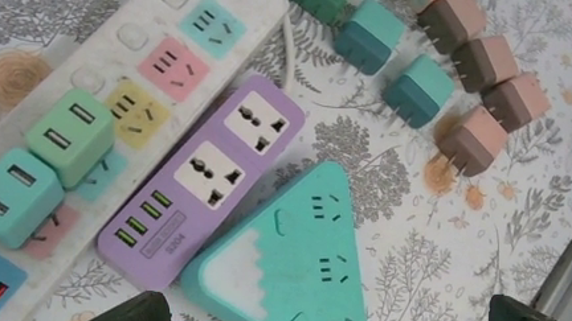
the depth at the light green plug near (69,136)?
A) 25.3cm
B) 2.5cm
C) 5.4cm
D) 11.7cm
A
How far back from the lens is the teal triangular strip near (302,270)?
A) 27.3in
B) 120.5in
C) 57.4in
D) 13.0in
D
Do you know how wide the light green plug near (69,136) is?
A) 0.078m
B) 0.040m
B
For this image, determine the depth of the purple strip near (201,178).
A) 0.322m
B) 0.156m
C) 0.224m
A
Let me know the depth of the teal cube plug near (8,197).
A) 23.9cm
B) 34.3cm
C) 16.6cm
A
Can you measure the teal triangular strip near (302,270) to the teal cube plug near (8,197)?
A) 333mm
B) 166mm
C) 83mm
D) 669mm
B
